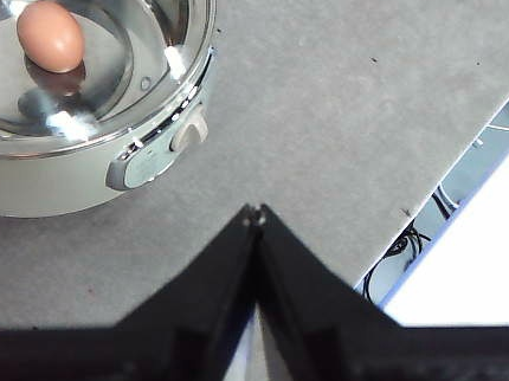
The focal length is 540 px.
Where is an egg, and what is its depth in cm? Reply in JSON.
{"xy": [50, 33], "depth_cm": 39.4}
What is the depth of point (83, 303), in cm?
39.7
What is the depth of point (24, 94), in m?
0.42
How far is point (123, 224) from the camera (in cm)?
42.8
